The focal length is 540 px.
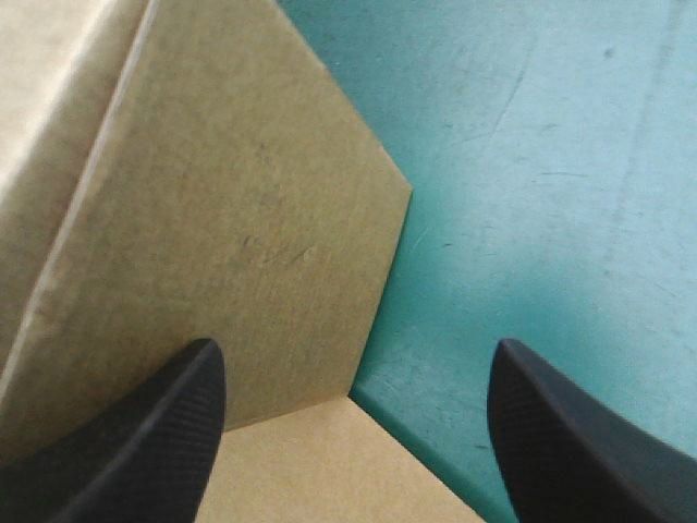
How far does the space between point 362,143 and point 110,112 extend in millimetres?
101

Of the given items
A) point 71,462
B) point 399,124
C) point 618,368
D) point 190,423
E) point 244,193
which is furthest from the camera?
point 399,124

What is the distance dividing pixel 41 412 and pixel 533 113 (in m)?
0.216

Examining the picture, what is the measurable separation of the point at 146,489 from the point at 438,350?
0.180m

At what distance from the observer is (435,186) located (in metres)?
0.251

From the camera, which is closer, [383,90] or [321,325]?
[321,325]

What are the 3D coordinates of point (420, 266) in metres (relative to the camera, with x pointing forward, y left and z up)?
(0.251, -0.034, -0.014)

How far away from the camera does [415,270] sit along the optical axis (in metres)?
0.251

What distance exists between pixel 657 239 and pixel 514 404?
15.2 centimetres

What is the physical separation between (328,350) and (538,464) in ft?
0.404

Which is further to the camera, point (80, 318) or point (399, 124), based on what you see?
point (399, 124)

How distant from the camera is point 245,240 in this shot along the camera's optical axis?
0.425 feet

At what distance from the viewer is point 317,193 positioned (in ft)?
0.517

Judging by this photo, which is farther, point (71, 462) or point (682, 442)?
point (682, 442)

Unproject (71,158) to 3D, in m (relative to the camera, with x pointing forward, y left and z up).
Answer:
(0.084, 0.043, 0.012)

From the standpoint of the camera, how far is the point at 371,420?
24.6 cm

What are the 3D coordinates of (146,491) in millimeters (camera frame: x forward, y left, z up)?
(81, 30, -38)

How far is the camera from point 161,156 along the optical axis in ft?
0.319

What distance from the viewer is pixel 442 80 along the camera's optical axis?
0.833 ft

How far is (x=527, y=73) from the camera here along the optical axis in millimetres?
241

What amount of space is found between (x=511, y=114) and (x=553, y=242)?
0.196ft

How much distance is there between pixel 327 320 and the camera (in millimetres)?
198

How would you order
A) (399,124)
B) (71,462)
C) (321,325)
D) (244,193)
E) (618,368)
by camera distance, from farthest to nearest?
(399,124) > (618,368) > (321,325) > (244,193) > (71,462)
